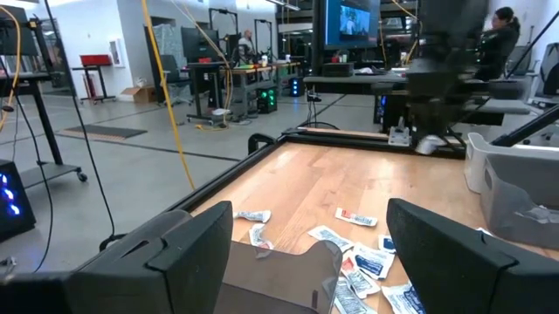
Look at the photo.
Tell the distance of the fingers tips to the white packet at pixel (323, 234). 30.3 centimeters.
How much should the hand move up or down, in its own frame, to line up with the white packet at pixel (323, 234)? Down 17.8 centimeters.
